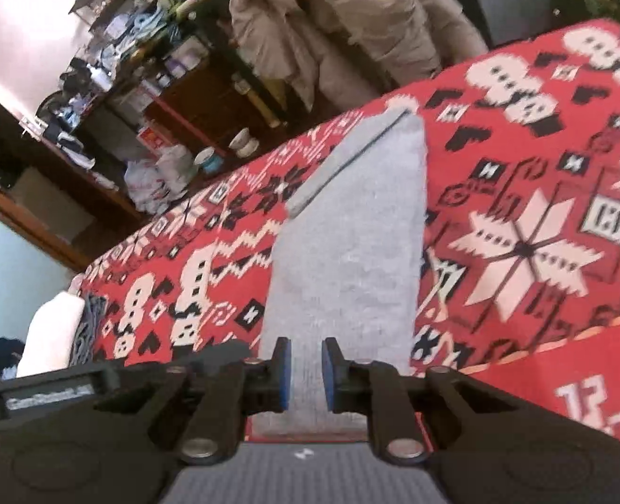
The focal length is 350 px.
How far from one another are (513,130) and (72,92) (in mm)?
2318

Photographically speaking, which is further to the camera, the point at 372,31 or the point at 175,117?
the point at 175,117

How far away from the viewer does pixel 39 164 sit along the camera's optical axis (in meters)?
2.261

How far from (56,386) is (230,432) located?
0.094 meters

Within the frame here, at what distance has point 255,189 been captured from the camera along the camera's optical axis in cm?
40.8

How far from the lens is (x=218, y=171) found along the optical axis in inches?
68.11

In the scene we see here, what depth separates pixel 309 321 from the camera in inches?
8.17

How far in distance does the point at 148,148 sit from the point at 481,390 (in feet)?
7.101

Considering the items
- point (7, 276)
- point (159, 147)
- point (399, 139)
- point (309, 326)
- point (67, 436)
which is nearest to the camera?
point (67, 436)

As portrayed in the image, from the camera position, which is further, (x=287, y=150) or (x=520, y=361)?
(x=287, y=150)

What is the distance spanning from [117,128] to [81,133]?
0.316 m

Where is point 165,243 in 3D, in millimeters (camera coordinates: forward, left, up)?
(467, 204, 13)

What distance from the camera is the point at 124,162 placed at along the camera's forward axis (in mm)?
2125

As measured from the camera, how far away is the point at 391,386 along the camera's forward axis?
0.079m

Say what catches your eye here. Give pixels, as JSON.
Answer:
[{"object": "beige jacket", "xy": [341, 25]}]

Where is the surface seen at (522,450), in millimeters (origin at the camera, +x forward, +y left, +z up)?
(49, -40, -37)

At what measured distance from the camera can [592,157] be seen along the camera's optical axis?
7.17 inches

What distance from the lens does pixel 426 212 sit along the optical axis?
248 mm
